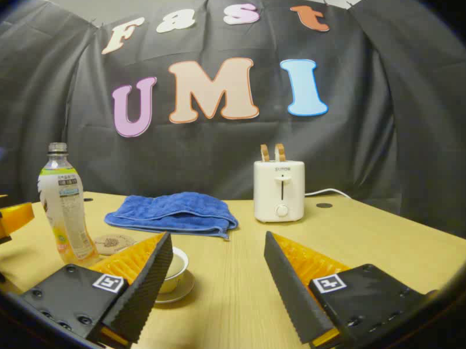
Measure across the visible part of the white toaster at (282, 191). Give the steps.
Actual size ≈ 12.5 cm
Edges: (253, 191), (304, 191)
Apparent size = 304 - 253 = 51 px
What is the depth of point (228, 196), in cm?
76.9
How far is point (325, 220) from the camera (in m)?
0.409
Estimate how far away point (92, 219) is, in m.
0.417
